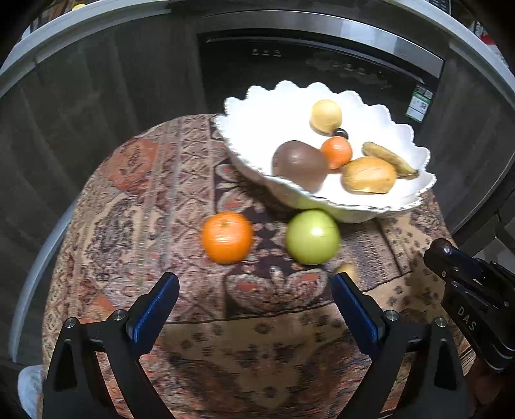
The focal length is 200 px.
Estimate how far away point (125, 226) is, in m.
0.204
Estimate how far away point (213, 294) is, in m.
0.163
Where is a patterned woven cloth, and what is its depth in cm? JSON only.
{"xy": [254, 339], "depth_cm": 14.1}
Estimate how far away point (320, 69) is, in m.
0.324
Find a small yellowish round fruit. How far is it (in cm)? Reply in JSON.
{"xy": [326, 112], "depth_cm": 25.5}
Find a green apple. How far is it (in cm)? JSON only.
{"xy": [313, 233], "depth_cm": 15.3}
